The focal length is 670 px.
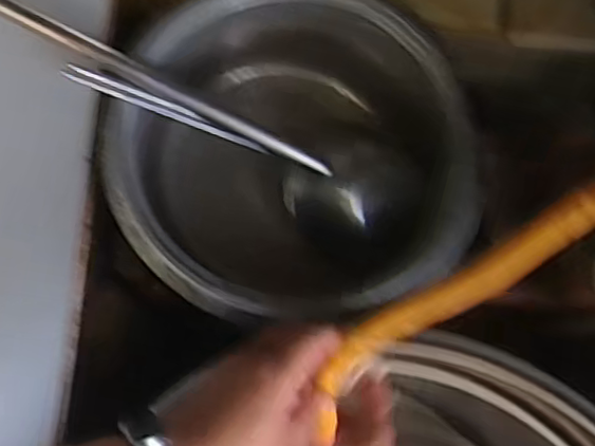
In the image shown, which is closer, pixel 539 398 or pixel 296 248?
pixel 539 398

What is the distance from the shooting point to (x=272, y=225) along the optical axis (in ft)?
2.576

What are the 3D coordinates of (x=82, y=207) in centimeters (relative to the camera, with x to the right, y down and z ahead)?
(-21.5, -1.5, 64.5)

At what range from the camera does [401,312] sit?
429 millimetres

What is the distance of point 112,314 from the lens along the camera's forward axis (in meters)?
0.833

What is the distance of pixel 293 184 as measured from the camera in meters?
0.736

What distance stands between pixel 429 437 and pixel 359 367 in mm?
356

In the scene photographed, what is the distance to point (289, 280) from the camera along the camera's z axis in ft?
2.539

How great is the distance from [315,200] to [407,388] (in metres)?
0.346

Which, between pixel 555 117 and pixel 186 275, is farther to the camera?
pixel 555 117

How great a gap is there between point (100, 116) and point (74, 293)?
0.177 m

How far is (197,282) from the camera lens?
635 millimetres

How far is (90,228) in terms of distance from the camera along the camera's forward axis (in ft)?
2.138

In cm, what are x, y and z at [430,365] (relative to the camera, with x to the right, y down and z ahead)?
(12.5, 13.6, 70.8)

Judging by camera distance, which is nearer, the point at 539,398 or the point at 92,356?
the point at 539,398

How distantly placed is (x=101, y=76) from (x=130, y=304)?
12.14 inches

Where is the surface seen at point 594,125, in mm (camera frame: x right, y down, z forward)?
(311, -109, 759)

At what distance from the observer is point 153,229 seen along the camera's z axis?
0.646 metres

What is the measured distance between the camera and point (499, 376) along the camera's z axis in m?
0.653

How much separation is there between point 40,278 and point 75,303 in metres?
0.046

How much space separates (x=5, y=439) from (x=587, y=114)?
2.240 feet
